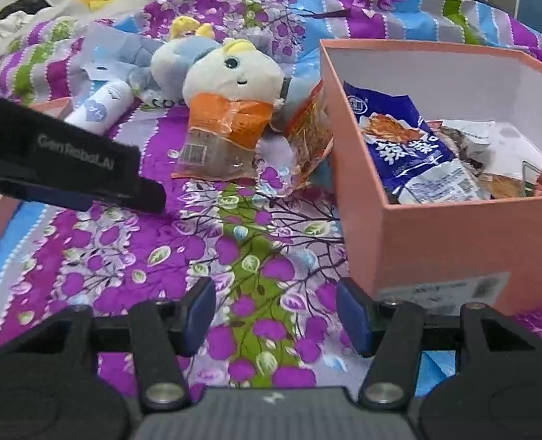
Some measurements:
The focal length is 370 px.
Question: Hey, which is nearer the camera, the blue bag at <411, 147> or the box at <496, 237>?
Answer: The box.

Question: Depth of point <36, 28> from the viewer? I need it in centimetres.
Answer: 77.4 cm.

Question: Now determine: point <534, 299> or point <328, 6>, which is farther from the camera?
Answer: Point <328, 6>.

Question: So how far away from us is point <479, 147> in this picture? I need it in centimetres.
Answer: 36.6 cm.

Question: how far apart the box at <496, 237> and the blue bag at <411, 147>
I need it in centimetres.
Answer: 14.4 cm.

Question: What's the 3D distance point <36, 28> to point <534, 299>? I need it in centimetres.
Answer: 115.9 cm.

Question: Estimate depth: point <191, 223>. I need it in centimetres.
Answer: 34.1 cm.

